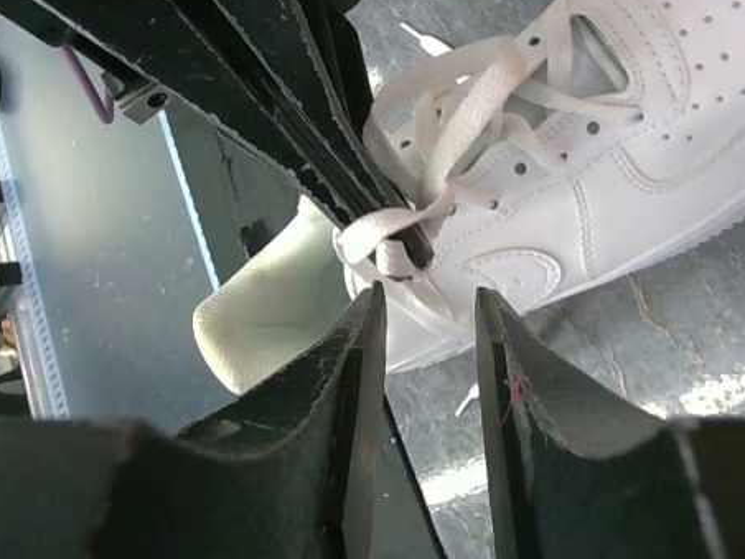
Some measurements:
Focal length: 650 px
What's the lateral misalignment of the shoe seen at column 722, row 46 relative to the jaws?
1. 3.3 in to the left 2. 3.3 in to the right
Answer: 2.
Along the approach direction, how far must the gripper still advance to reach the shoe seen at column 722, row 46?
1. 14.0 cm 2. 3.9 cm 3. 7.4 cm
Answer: 3.
